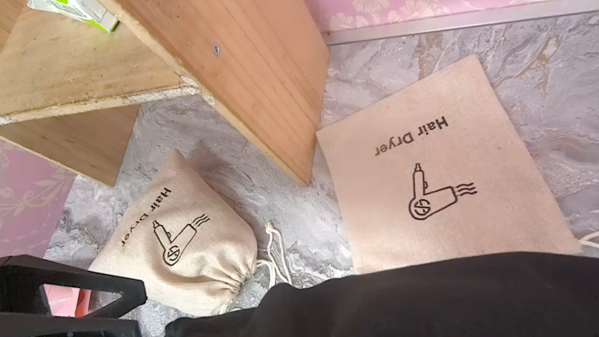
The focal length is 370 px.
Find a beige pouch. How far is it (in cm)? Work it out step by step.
Position in the image: (444, 192)
Opposite edges: (350, 240), (527, 152)
Size in the image = √((527 - 350)² + (240 - 152)²) = 198 px
Actual size ≈ 20.6 cm
Depth = focal length × actual size / size in the image = 370 × 20.6 / 198 = 38.5 cm
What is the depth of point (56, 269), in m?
0.231
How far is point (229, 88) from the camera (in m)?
0.333
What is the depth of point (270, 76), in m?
0.394
